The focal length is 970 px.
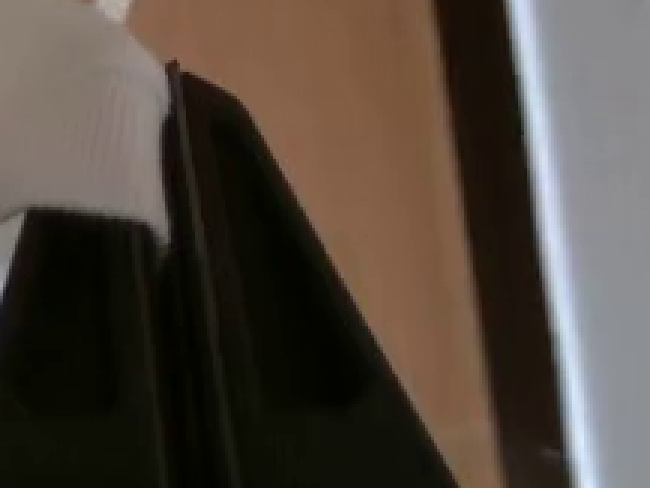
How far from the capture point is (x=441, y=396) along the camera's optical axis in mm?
892

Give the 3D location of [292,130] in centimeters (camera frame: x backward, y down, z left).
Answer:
(-80.3, -9.2, 2.7)

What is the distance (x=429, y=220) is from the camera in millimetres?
873

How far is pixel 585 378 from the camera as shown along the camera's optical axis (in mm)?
831

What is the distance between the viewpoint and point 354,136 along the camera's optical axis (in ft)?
2.734

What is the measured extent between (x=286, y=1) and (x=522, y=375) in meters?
0.365

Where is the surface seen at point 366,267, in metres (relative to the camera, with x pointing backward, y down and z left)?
(-0.845, 0.018, -0.031)

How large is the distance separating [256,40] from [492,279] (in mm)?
285

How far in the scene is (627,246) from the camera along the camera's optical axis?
764 mm

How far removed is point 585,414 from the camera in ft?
2.760

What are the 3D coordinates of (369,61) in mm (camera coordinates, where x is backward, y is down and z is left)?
(-834, -152, -35)

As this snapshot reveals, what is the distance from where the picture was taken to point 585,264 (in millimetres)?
801

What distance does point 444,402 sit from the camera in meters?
0.895

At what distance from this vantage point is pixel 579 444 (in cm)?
85.6
